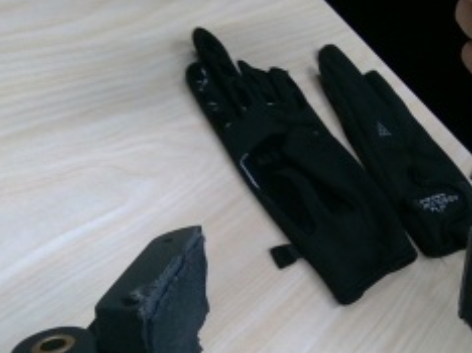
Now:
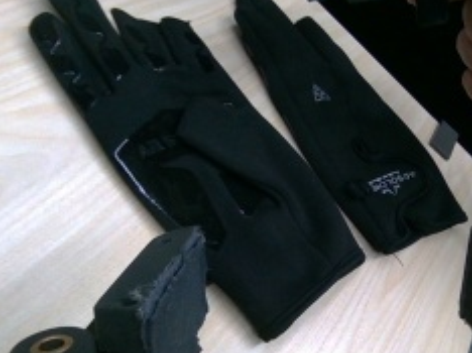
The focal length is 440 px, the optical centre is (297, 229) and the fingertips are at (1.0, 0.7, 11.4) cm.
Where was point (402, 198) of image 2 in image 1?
[447, 216]
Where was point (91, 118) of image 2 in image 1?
[224, 136]
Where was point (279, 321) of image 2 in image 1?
[355, 289]
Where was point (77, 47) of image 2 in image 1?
[217, 86]
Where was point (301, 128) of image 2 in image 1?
[368, 154]
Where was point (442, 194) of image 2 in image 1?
out of view
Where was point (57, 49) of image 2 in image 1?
[205, 86]
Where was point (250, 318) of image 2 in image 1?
[331, 287]
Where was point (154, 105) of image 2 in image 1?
[266, 130]
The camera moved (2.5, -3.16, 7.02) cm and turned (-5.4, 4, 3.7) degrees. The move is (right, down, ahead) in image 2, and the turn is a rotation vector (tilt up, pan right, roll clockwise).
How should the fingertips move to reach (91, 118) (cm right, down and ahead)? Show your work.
In image 1: (224, 136)
Lens distortion: small
Without the rotation = (224, 136) rotated by (5.4, -4, -3.7) degrees = (182, 96)
Parallax in x = 182 − 91 = 91 px
Pixels from centre = 182 − 297 = -115 px
Depth = (focal length × move right − pixels from centre × move ahead) / parallax = (440 × 2.5 − (-115) × 7.02) / 91 = (1100 − (-807.3)) / 91 = 1907.3 / 91 = 21.0 cm
Right of the camera = (x − centre x) × depth / focal length = (91 − 297) × 21.0 / 440 = -9.8 cm
Down from the camera = (y − centre y) × depth / focal length = (118 − 229) × 21.0 / 440 = -5.3 cm
Offset = (right, down, depth) − fingertips = (-9.8, -5.3, 21.0) − (1.0, 0.7, 11.4) = (-10.8, -6.0, 9.6) cm
Between the fingers? no
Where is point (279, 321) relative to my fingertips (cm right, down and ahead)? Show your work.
In image 1: (355, 289)
Lens distortion: small
Without the rotation = (355, 289) rotated by (5.4, -4, -3.7) degrees = (326, 244)
Parallax in y = 244 − 321 = -77 px
Pixels from centre = 244 − 229 = 15 px
Depth = (focal length × move down − pixels from centre × move ahead) / parallax = (440 × (-3.16) − 15 × 7.02) / (-77) = (-1390.4 − 105.3) / (-77) = -1495.7 / (-77) = 19.4 cm
Right of the camera = (x − centre x) × depth / focal length = (279 − 297) × 19.4 / 440 = -0.8 cm
Down from the camera = (y − centre y) × depth / focal length = (321 − 229) × 19.4 / 440 = 4.1 cm
Offset = (right, down, depth) − fingertips = (-0.8, 4.1, 19.4) − (1.0, 0.7, 11.4) = (-1.8, 3.4, 8.0) cm
Between the fingers? no
